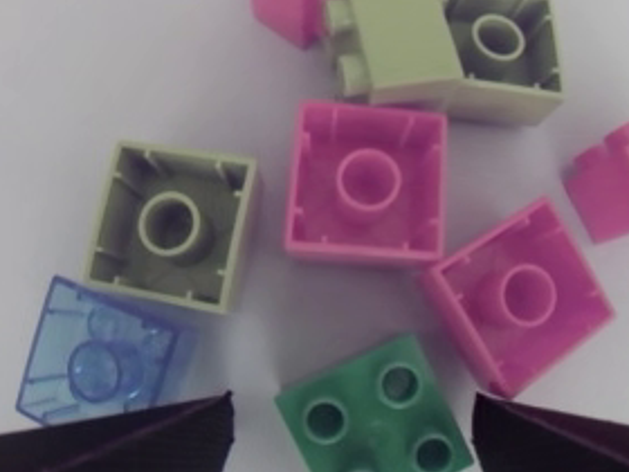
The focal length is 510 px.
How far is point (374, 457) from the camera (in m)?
0.10
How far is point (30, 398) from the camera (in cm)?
9.0
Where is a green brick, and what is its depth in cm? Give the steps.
Position in the image: (367, 414)
Edge pixels: (306, 462), (442, 398)
Span in the image = √((442 - 306)² + (462 - 398)²) = 150 px
Physical span ≈ 3.1 cm
Distance from the camera = focal length × physical span / span in the image = 510 × 3.1 / 150 = 10.5 cm
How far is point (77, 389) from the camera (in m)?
0.09
